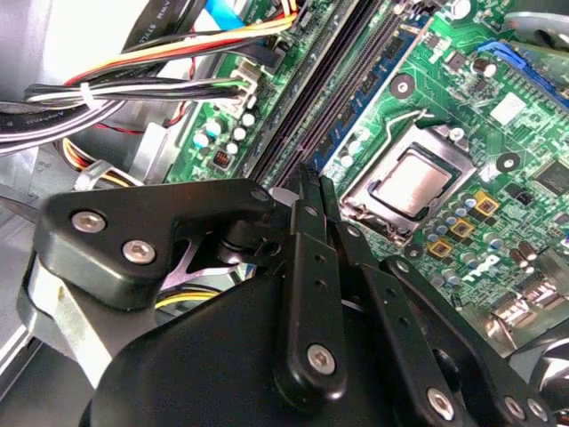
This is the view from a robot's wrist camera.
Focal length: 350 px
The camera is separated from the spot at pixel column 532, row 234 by 214 millimeters.
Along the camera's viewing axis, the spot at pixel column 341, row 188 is 202 millimeters out.
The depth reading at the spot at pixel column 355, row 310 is 95 millimeters.
